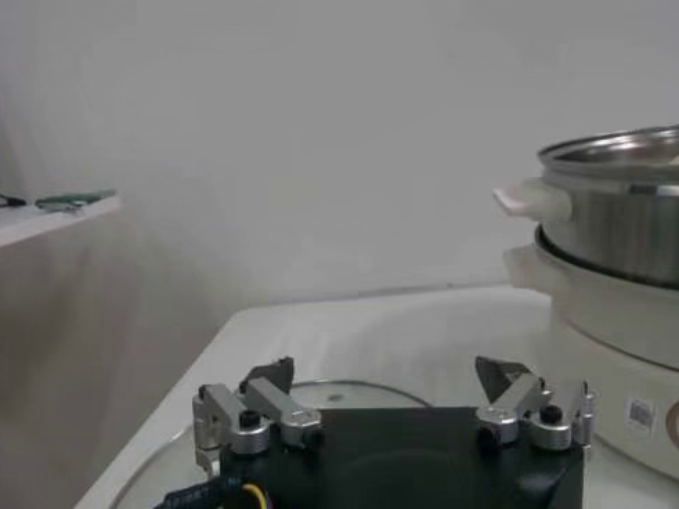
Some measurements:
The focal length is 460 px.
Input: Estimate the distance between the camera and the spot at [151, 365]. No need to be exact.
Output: About 807 mm
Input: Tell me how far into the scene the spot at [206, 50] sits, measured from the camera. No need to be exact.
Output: About 639 mm
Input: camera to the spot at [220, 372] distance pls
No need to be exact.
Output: About 555 mm
